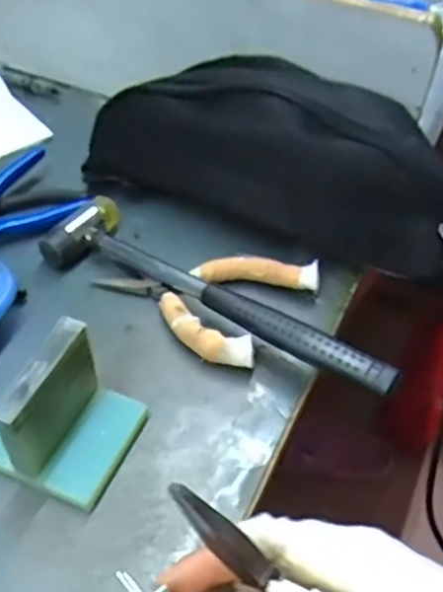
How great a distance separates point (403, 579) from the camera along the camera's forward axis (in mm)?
231

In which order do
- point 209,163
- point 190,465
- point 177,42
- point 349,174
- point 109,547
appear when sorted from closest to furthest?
point 109,547 < point 190,465 < point 349,174 < point 209,163 < point 177,42

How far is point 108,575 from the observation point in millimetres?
302

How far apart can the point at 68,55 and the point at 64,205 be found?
0.197 meters

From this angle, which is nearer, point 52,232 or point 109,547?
point 109,547

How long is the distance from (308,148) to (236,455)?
0.201 m

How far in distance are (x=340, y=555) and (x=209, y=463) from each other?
4.75 inches

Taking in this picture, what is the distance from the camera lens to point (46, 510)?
32.5 cm

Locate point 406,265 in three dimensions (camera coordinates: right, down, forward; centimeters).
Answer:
(12.2, -2.0, 42.5)

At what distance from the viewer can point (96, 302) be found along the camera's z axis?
42.5 centimetres

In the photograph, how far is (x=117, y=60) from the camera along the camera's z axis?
57.8 cm

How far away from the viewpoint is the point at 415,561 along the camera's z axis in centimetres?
23.8

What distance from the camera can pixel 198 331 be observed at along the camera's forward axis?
386 millimetres

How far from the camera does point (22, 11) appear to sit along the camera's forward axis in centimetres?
58.3

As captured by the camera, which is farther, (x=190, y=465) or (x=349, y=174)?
(x=349, y=174)

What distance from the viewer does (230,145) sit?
1.450ft

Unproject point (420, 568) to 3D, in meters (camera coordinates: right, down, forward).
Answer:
(0.075, 0.102, 0.236)

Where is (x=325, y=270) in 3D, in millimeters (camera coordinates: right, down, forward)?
(71, -17, 440)

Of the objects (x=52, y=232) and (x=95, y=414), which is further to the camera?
(x=52, y=232)

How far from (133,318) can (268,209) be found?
123 millimetres

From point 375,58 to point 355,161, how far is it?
0.361 feet

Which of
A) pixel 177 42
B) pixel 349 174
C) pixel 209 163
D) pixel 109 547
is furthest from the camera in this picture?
pixel 177 42

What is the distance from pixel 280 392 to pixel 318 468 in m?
0.818
